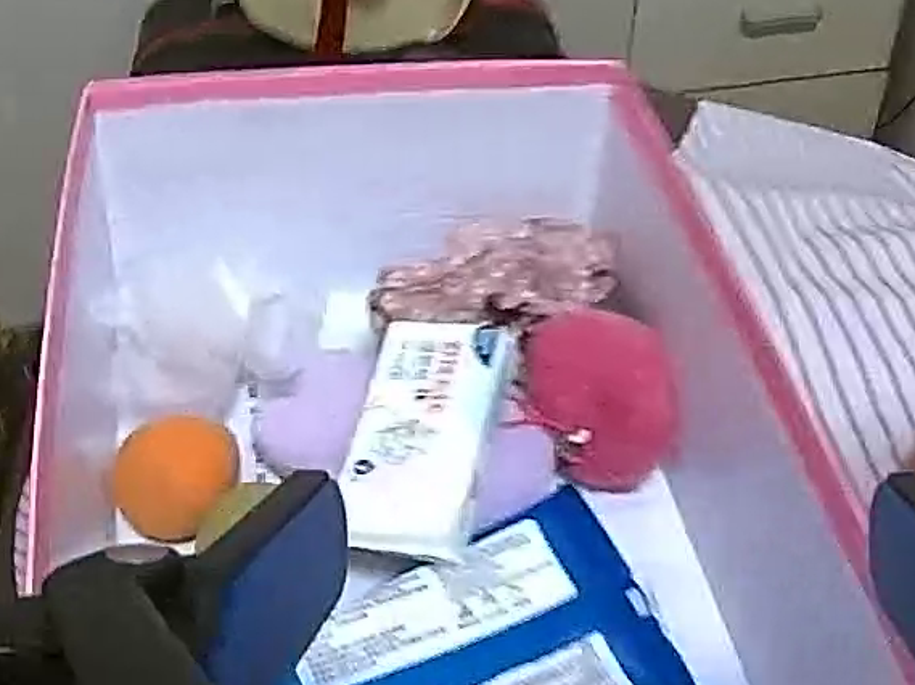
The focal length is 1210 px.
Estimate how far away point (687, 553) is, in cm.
39.5
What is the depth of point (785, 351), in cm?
48.2
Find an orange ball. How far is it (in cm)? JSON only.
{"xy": [176, 467], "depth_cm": 35.7}
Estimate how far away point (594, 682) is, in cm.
33.1
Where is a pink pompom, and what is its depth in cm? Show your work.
Location: (595, 372)
Edges: (600, 311), (600, 489)
Apparent size = 489 - 311 = 178 px
Actual size ≈ 6.1 cm
Depth = focal length · actual size / apparent size = 1210 · 6.1 / 178 = 41.5 cm
